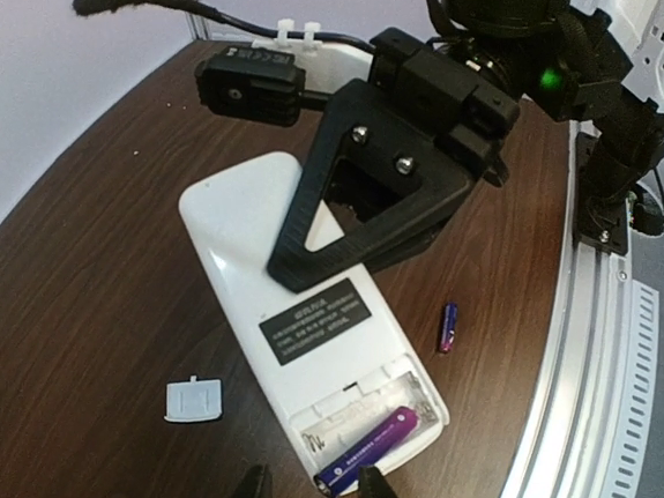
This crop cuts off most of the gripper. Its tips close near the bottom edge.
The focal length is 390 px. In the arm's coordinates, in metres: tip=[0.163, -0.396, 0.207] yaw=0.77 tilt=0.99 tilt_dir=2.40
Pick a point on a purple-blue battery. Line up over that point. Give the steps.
Purple-blue battery: at (340, 474)
Where the gripper would land: (321, 486)
Error right in the picture ≈ 0.006 m
Error up in the picture ≈ 0.004 m
Picture right, in the arm's axes = (cos(yaw), sin(yaw)) = (cos(0.77), sin(0.77)) = (0.718, 0.696)
Picture up, in the arm's axes = (-sin(yaw), cos(yaw)) = (-0.696, 0.718)
Move = error right × picture right + error up × picture up = 0.006 × (0.718, 0.696) + 0.004 × (-0.696, 0.718) = (0.002, 0.007) m
Goal = tip + move = (0.163, -0.396) + (0.002, 0.007) = (0.165, -0.389) m
Distance to move = √(0.002² + 0.007²) = 0.007 m
Lined up before the move (within 0.02 m)? 0.007 < 0.02, so yes
